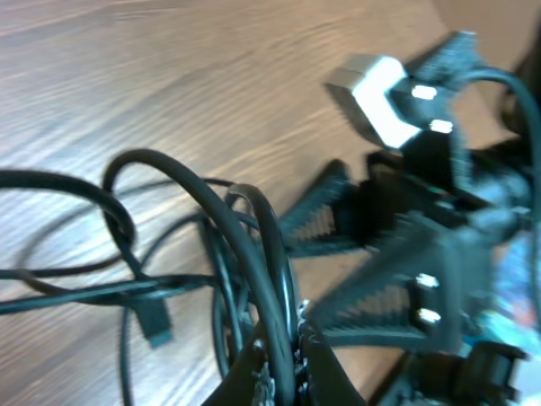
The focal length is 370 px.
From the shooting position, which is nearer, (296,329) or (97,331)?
(296,329)

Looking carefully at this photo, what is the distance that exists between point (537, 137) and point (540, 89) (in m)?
0.024

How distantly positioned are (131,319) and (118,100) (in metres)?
0.234

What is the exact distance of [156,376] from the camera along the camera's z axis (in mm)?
376

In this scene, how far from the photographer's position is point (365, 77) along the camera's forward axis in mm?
153

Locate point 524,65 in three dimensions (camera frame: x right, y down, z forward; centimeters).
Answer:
(13.0, -7.0, 17.8)

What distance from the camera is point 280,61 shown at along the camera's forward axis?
1.748ft

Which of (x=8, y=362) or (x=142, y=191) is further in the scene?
(x=142, y=191)

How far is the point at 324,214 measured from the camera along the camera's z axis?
23.6 cm

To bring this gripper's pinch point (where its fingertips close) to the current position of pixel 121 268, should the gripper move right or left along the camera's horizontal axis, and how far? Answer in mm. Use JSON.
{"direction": "left", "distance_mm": 156}

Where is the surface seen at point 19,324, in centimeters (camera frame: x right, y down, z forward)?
(-22.0, 10.6, 33.4)

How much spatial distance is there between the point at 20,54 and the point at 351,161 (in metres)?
0.423

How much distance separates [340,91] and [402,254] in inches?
3.05

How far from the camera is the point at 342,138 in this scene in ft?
1.839

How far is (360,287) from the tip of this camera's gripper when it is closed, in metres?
0.067

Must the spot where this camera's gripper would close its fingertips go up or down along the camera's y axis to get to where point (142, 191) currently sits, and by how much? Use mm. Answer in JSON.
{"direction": "up", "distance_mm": 47}

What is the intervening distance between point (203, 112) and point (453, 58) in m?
0.348

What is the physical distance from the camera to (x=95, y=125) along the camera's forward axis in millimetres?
396

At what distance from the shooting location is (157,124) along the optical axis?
0.428 meters

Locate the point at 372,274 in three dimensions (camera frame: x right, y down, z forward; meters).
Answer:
(0.044, 0.031, 0.154)

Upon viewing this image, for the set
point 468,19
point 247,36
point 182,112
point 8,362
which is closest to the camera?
point 8,362

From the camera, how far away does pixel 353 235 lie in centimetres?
24.3

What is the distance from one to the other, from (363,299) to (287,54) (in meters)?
0.466

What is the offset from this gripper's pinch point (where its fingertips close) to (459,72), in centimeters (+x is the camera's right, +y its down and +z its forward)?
(7.9, -9.2, 6.3)

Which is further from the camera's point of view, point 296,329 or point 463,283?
point 463,283

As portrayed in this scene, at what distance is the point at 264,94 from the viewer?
0.508 metres

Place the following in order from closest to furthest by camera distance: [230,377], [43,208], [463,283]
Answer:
1. [230,377]
2. [463,283]
3. [43,208]
